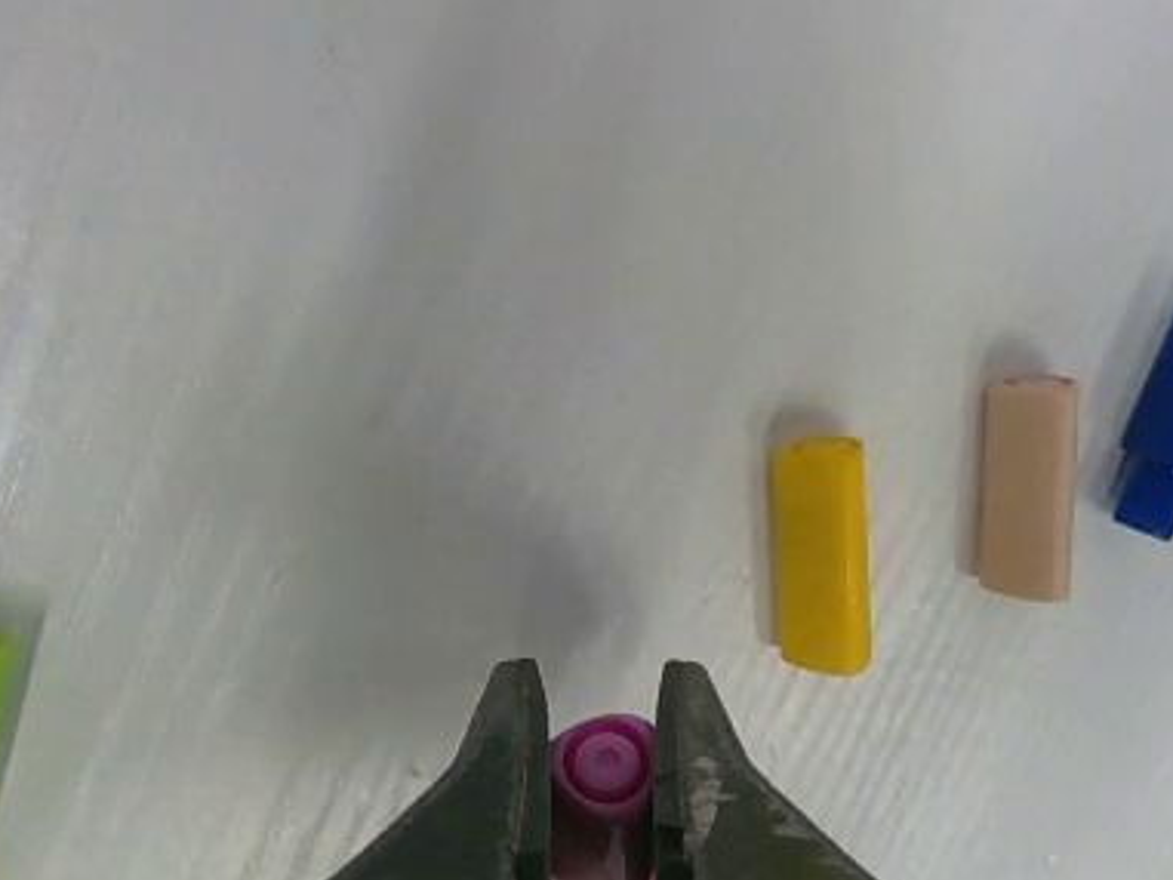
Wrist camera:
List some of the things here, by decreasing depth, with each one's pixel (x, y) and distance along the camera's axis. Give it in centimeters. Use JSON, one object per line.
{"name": "beige marker cap", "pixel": [1029, 426], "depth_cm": 16.4}
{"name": "yellow marker cap", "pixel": [820, 512], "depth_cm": 15.5}

